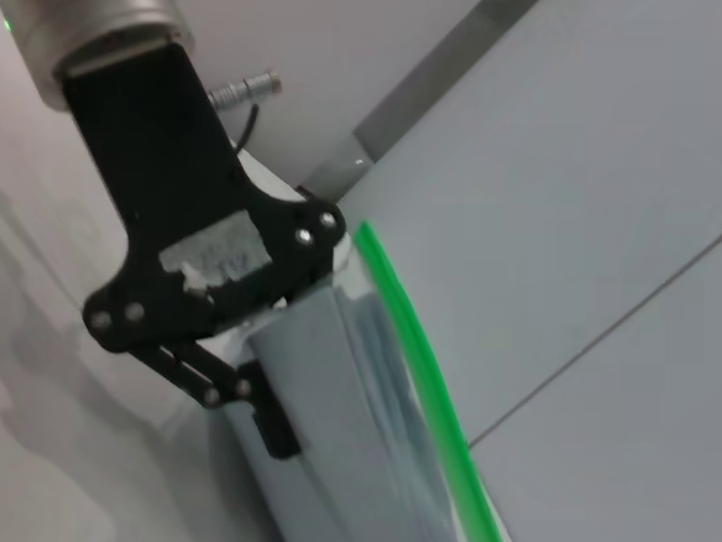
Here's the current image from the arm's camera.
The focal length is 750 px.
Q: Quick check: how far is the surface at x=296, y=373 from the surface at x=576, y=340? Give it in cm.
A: 37.9 centimetres
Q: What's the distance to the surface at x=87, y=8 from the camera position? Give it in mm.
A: 210 millimetres
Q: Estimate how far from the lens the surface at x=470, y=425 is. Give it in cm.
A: 57.3 centimetres
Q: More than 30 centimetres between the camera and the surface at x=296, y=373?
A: No
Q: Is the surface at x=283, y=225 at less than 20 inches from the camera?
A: Yes
